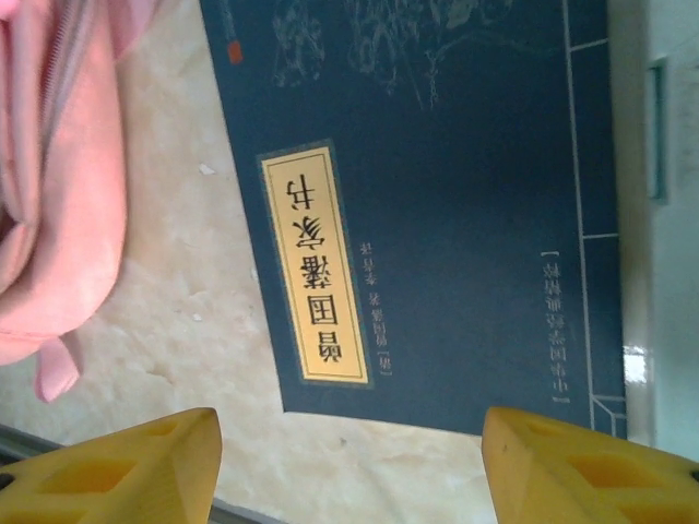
[request] how far to strafe and how far to raise or lower to aim at the bag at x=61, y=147
[reply] Left: 0.134 meters / up: 0.036 meters
[request] I want to touch the dark blue book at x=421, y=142. How should I move, in my own frame?
[reply] Right: 0.022 meters / up: 0.049 meters / forward: 0.068 meters
